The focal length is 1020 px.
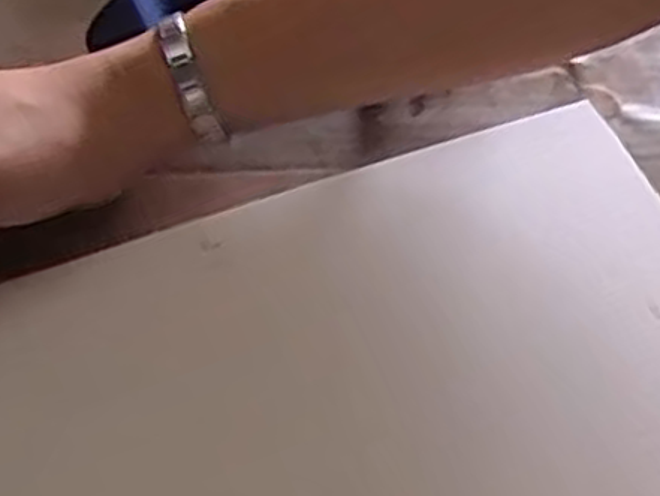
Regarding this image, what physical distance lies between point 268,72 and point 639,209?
13.9cm

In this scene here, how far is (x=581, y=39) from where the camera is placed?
0.339m

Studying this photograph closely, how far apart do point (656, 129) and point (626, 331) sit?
0.303ft

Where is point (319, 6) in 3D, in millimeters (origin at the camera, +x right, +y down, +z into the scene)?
(-4, -80, 334)

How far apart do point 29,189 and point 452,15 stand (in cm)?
14.8

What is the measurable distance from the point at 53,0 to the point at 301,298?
0.641 feet

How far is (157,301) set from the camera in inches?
14.06

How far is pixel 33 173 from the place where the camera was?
0.324 metres

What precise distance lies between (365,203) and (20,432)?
0.140m

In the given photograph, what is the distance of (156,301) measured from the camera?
35.7 cm

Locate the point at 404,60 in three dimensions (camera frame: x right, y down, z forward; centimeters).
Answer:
(2.5, -6.4, 34.2)

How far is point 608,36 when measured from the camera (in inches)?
13.38

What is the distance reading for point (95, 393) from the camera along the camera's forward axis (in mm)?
343

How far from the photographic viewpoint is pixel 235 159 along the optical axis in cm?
39.4

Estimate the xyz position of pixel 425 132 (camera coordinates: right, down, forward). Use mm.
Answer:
(38, -46, 401)

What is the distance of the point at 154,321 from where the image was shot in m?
0.353

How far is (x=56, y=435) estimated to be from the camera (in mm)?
336

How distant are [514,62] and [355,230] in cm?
8.2
